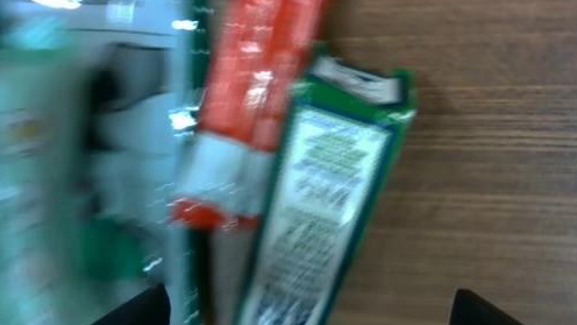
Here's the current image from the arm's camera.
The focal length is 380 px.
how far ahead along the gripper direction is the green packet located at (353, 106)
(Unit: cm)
1.8
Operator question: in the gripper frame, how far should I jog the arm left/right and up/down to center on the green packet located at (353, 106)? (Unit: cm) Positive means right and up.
[1.1, 4.6]
